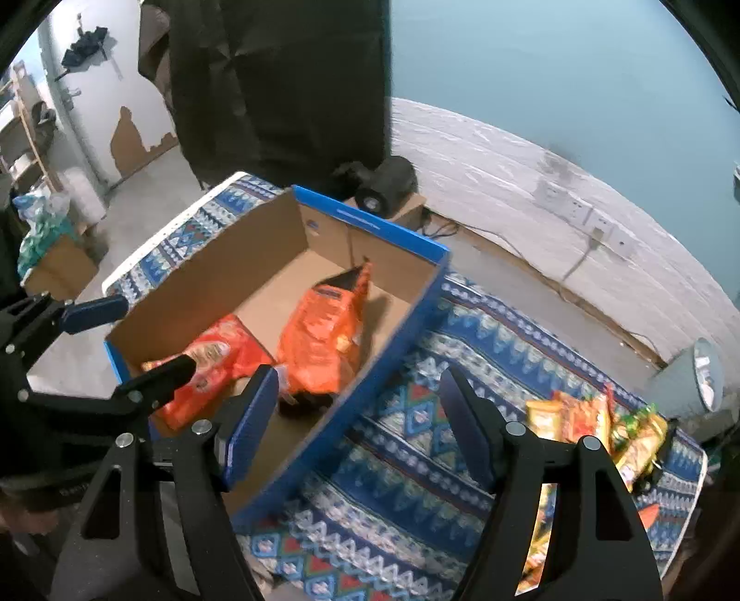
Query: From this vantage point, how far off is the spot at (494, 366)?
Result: Somewhere near 29.3cm.
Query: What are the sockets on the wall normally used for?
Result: Plugging in electrical devices.
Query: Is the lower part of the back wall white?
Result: Yes, it's white.
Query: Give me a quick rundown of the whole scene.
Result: A table with a blue patterned cloth holds an open cardboard box with a blue outside and orange-red snack bags in it. More colourful snack packs are piled at the right, with black gripper fingers in the foreground. Behind are a blue and white wall, a black drape and a door.
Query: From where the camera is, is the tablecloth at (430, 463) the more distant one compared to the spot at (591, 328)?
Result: no
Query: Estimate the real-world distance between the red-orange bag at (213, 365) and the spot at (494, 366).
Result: Roughly 31.0cm in a straight line.
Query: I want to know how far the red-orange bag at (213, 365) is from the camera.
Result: About 27.0cm.
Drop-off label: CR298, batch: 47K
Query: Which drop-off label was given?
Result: CR298
